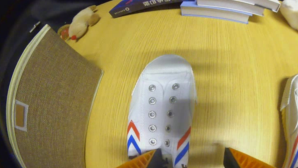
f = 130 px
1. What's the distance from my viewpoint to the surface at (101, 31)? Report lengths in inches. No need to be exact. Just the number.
15
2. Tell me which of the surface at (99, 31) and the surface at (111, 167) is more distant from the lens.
surface at (99, 31)
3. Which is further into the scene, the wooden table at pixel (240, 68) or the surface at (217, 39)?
surface at (217, 39)
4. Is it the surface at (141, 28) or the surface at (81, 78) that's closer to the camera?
surface at (81, 78)
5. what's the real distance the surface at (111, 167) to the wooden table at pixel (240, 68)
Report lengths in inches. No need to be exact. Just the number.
11
